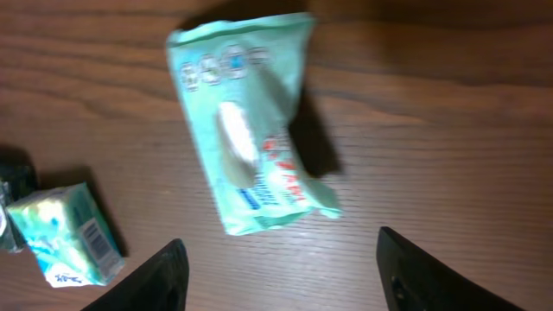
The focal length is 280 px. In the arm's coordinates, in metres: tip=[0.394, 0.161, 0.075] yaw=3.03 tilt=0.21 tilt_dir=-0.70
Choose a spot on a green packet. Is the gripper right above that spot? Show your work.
Green packet: at (56, 216)
Where the gripper would land: (290, 196)
Offset right in the image ≈ -0.158 m
Offset up in the image ≈ -0.035 m
Image right, in the arm's axes = (cos(yaw), sin(yaw)) = (cos(3.03), sin(3.03)) = (-0.994, 0.111)
Image up, in the arm's axes = (-sin(yaw), cos(yaw)) = (-0.111, -0.994)
Move = offset right · image right + offset up · image up = -0.158 · (-0.994, 0.111) + (-0.035) · (-0.111, -0.994) = (0.161, 0.017) m
Goal = tip + move = (0.394, 0.161) + (0.161, 0.017) = (0.555, 0.178) m
Distance to move = √(0.161² + 0.017²) = 0.162 m
Lined up (within 0.02 m)? 0.162 ≥ 0.02, so no
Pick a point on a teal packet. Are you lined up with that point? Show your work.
Teal packet: at (235, 60)
Where the gripper would land: (290, 196)
Offset right in the image ≈ -0.026 m
Offset up in the image ≈ 0.063 m
Image right, in the arm's axes = (cos(yaw), sin(yaw)) = (cos(3.03), sin(3.03)) = (-0.994, 0.111)
Image up, in the arm's axes = (-sin(yaw), cos(yaw)) = (-0.111, -0.994)
Move = offset right · image right + offset up · image up = -0.026 · (-0.994, 0.111) + 0.063 · (-0.111, -0.994) = (0.019, -0.066) m
Goal = tip + move = (0.394, 0.161) + (0.019, -0.066) = (0.413, 0.095) m
Distance to move = √(0.019² + (-0.066)²) = 0.069 m
Lined up (within 0.02 m)? 0.069 ≥ 0.02, so no
